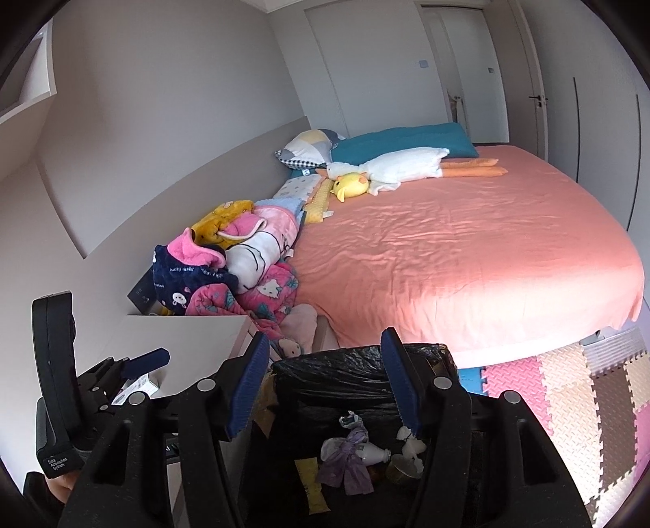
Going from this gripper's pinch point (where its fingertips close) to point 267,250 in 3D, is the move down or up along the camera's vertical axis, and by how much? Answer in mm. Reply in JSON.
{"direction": "up", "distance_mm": 119}

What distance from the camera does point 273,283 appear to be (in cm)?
78.2

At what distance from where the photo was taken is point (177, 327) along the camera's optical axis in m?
0.45

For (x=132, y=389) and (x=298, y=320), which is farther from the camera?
(x=298, y=320)

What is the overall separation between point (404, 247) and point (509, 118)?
9.041 feet

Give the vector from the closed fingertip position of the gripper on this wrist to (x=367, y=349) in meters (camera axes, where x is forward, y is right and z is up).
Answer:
(0.276, 0.071, -0.091)

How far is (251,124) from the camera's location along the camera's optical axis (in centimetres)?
135.6

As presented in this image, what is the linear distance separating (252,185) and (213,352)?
1190 mm

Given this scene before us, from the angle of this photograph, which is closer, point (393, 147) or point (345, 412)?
point (345, 412)

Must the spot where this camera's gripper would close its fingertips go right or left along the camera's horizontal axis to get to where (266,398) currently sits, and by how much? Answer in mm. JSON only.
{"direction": "left", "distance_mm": 107}

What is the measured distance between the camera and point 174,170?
0.80 metres

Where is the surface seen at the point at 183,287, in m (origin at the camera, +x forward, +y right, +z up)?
(0.615, -0.396, -0.040)

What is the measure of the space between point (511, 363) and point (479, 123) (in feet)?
12.04

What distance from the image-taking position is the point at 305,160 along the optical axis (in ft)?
5.35

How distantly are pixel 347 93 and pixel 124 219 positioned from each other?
252.3cm

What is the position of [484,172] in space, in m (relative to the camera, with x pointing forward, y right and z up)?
(1.120, 0.903, 0.571)

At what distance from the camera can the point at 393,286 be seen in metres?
0.78

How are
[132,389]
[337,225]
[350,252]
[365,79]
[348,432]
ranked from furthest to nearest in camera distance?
[365,79] → [337,225] → [350,252] → [348,432] → [132,389]

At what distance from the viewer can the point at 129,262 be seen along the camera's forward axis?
0.61m

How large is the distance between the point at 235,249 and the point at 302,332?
0.35 metres

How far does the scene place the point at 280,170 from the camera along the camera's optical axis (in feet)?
5.54

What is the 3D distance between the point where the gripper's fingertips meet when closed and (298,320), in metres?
0.64

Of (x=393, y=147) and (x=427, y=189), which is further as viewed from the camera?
(x=393, y=147)

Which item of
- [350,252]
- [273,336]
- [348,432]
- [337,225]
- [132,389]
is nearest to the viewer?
[132,389]

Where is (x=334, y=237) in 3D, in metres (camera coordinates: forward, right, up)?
(1.079, 0.042, 0.155)

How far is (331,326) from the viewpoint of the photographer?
81.8 centimetres

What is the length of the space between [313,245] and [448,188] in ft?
2.53
